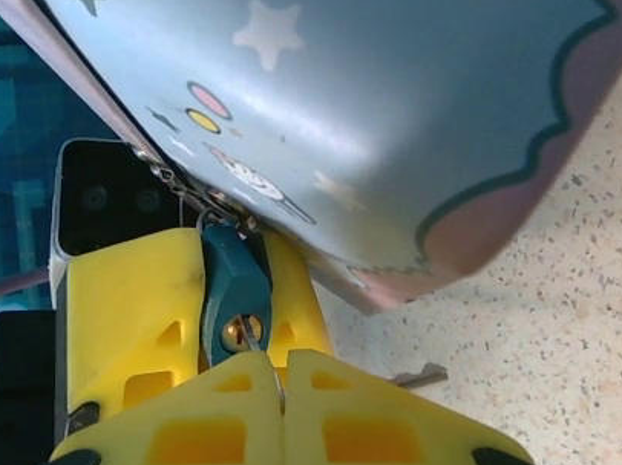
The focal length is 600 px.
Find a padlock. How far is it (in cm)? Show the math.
Location: (235, 280)
Edge pixels: (207, 293), (270, 293)
Span in pixels = 270 - 207 = 63 px
True span ≈ 1.2 cm
Depth = focal length × true span / span in pixels = 600 × 1.2 / 63 = 11.4 cm
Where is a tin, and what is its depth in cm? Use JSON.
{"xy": [365, 17], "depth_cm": 5.2}
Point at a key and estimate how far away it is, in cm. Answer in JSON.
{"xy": [253, 338], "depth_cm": 11.5}
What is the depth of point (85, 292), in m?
0.12
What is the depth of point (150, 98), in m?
0.07
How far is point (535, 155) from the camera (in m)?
0.05
